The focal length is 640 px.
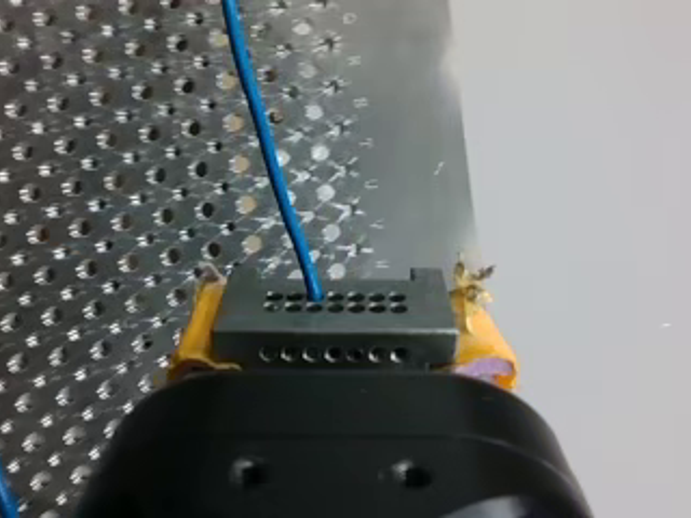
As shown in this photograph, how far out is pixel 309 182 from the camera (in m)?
0.319

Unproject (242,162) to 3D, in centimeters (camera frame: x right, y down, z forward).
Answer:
(-5.1, -4.7, 31.8)

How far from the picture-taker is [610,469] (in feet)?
1.158

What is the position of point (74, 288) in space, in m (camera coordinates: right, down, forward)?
(-0.133, 0.014, 0.315)

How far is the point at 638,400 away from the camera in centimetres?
34.9

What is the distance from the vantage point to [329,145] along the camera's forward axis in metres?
0.319

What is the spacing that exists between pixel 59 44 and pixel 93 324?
0.443ft

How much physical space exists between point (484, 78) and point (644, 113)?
0.277ft

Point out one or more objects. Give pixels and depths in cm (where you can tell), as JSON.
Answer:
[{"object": "cable", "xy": [271, 162]}, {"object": "connector", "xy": [329, 314]}, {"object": "perforated table", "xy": [39, 162], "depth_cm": 30.9}]

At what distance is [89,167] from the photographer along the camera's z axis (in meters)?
0.312

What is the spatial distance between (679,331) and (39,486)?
337 mm

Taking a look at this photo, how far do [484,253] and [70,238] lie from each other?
207mm

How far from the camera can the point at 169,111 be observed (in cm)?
31.6

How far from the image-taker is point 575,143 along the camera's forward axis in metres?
0.334

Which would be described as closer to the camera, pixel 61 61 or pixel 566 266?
pixel 61 61

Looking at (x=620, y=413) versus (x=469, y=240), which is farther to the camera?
(x=620, y=413)

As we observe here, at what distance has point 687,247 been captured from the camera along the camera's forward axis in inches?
13.47
